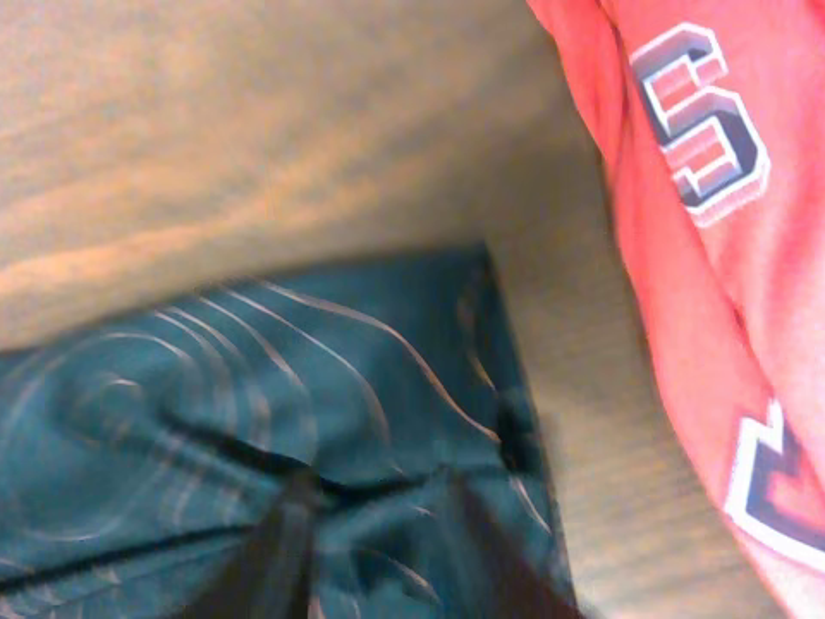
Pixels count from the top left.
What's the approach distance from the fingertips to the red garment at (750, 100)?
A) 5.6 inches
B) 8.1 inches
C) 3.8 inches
C
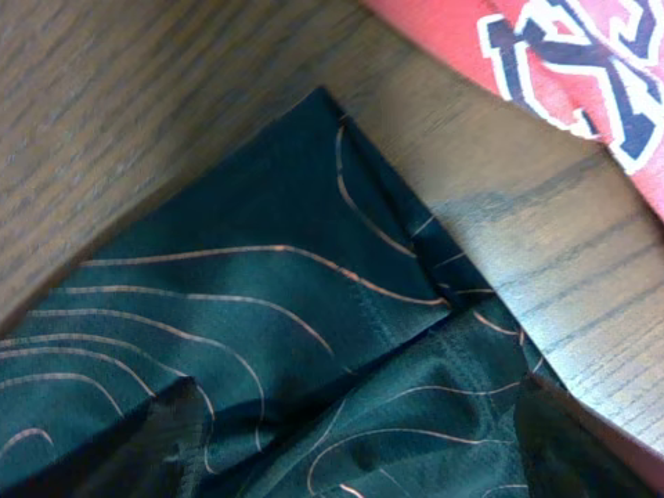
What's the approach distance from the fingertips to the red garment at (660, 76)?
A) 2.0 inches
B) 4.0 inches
A
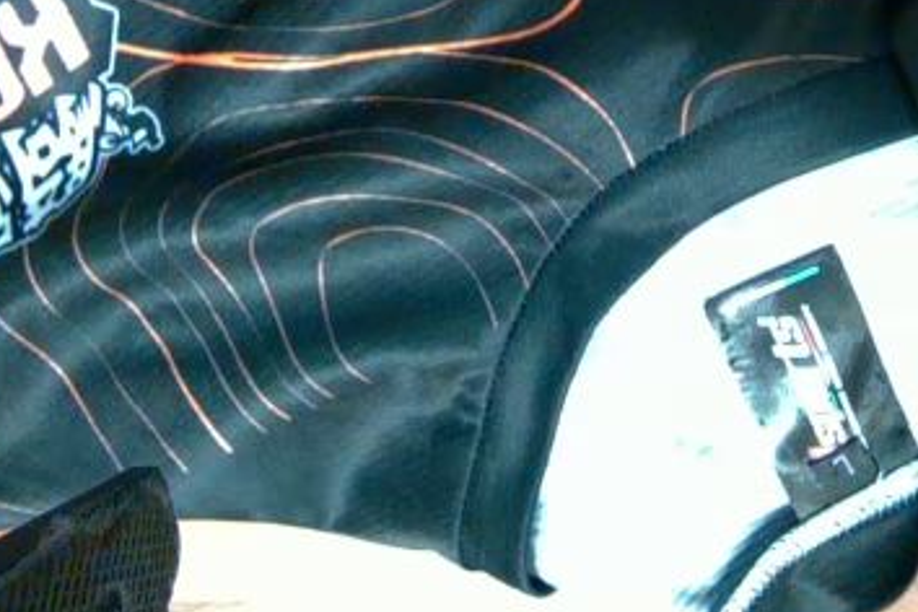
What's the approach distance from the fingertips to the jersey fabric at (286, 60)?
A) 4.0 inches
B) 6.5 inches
A
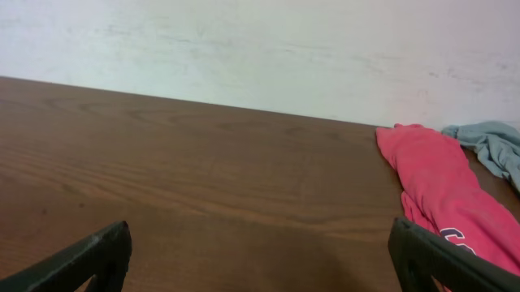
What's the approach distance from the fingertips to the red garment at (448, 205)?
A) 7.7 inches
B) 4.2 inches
A
